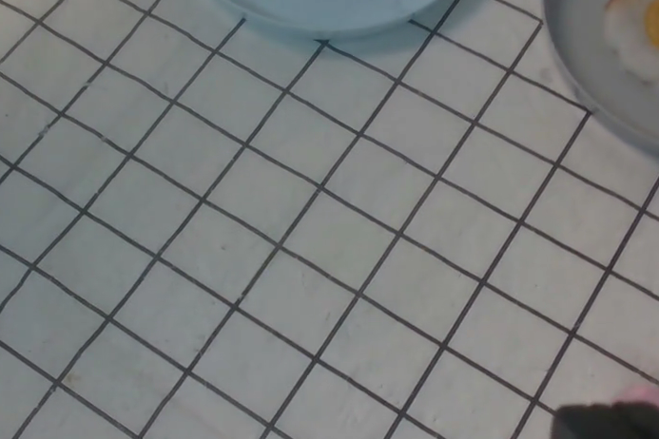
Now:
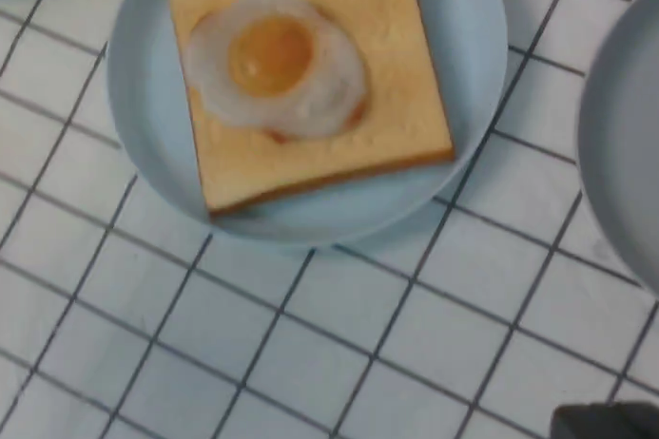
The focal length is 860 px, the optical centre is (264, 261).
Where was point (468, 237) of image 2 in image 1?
[444, 56]
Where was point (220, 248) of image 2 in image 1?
[241, 39]
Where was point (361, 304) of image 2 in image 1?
[354, 96]
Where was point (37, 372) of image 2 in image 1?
[64, 115]
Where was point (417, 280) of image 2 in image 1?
[401, 82]
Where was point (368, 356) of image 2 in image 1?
[355, 133]
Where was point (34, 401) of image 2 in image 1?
[58, 137]
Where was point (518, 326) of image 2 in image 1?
[478, 123]
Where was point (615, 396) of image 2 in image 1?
[550, 180]
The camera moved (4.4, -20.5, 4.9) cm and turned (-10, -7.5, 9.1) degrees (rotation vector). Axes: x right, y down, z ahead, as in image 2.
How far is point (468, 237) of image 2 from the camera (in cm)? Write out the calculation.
In image 1: (444, 56)
Lens distortion: small
Without the rotation = (444, 56) rotated by (10, 7.5, -9.1) degrees = (530, -161)
Shift in y = -161 - 237 = -398 px
Pixels from centre = -161 - 261 = -422 px
Depth = (focal length · move down - pixels from centre · move ahead) / shift = (860 · (-20.5) - (-422) · 4.9) / (-398) = (-17630 - (-2067.8)) / (-398) = -15562.2 / (-398) = 39.1 cm
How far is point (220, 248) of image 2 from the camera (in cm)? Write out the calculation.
In image 1: (241, 39)
Lens distortion: small
Without the rotation = (241, 39) rotated by (10, 7.5, -9.1) degrees = (306, -133)
Shift in y = -133 - 248 = -381 px
Pixels from centre = -133 - 261 = -394 px
Depth = (focal length · move down - pixels from centre · move ahead) / shift = (860 · (-20.5) - (-394) · 4.9) / (-381) = (-17630 - (-1930.6)) / (-381) = -15699.4 / (-381) = 41.2 cm
